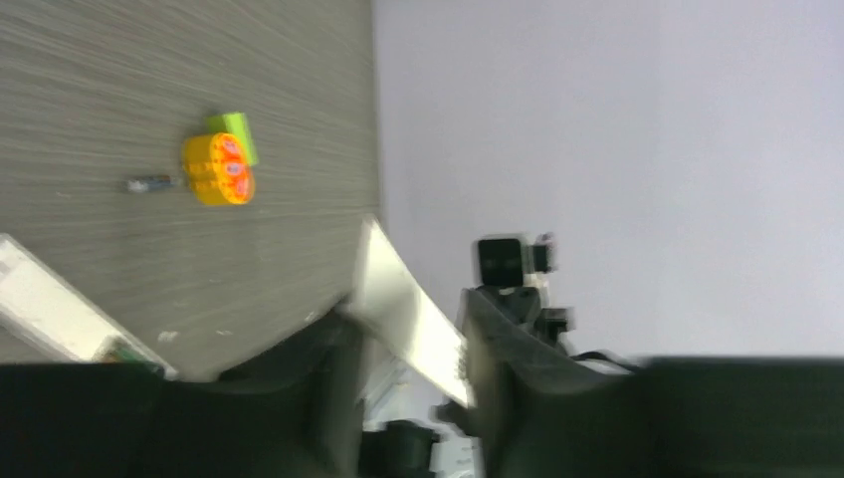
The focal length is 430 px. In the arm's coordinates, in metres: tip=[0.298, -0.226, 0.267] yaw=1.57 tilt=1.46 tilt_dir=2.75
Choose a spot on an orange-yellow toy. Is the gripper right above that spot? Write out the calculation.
Orange-yellow toy: at (221, 178)
Going straight down, the gripper lands at: (412, 292)
Error right in the picture ≈ 0.136 m, ignoring height (the point only appears left of the landing spot because of the viewpoint)
Error up in the picture ≈ 0.132 m
Picture right, in the arm's axes = (cos(yaw), sin(yaw)) = (cos(1.57), sin(1.57)) = (0.001, 1.000)
Picture up, in the arm's axes = (-sin(yaw), cos(yaw)) = (-1.000, 0.001)
Move = error right * picture right + error up * picture up = 0.136 * (0.001, 1.000) + 0.132 * (-1.000, 0.001) = (-0.132, 0.136) m
Target = tip + move = (0.298, -0.226) + (-0.132, 0.136) = (0.166, -0.090) m
Distance to move = sqrt((-0.132)^2 + 0.136^2) = 0.190 m
Lined up (within 0.02 m)? 0.190 >= 0.02, so no
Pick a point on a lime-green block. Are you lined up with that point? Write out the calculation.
Lime-green block: at (230, 123)
Going straight down, the gripper lands at: (412, 292)
Error right in the picture ≈ 0.142 m, ignoring height (the point only appears left of the landing spot because of the viewpoint)
Error up in the picture ≈ 0.190 m
Picture right, in the arm's axes = (cos(yaw), sin(yaw)) = (cos(1.57), sin(1.57)) = (0.001, 1.000)
Picture up, in the arm's axes = (-sin(yaw), cos(yaw)) = (-1.000, 0.001)
Move = error right * picture right + error up * picture up = 0.142 * (0.001, 1.000) + 0.190 * (-1.000, 0.001) = (-0.190, 0.142) m
Target = tip + move = (0.298, -0.226) + (-0.190, 0.142) = (0.108, -0.084) m
Distance to move = sqrt((-0.190)^2 + 0.142^2) = 0.237 m
Lined up (within 0.02 m)? 0.237 >= 0.02, so no
